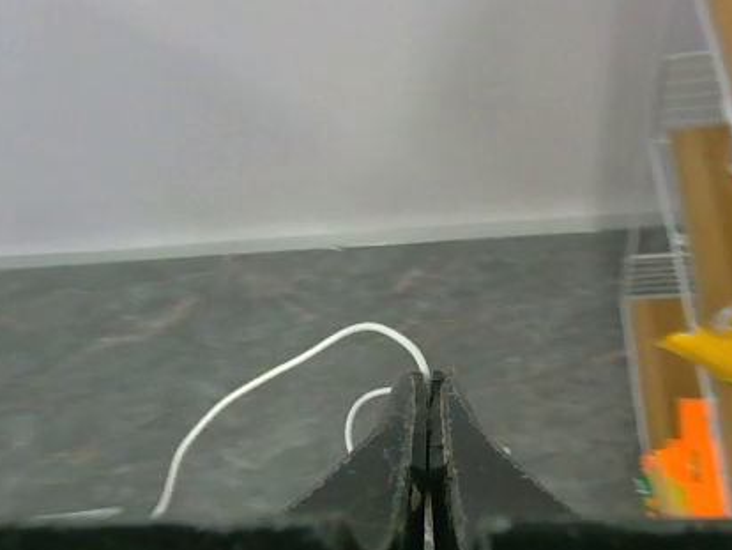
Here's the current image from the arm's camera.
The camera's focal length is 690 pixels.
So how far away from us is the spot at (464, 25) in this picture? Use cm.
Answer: 62.1 cm
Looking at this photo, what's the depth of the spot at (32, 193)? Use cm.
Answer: 88.7 cm
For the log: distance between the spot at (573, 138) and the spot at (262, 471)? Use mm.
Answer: 469 mm
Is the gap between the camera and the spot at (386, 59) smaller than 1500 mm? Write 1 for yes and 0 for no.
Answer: 1
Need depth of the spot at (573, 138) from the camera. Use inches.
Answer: 28.0 in
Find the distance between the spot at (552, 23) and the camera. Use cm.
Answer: 60.7 cm
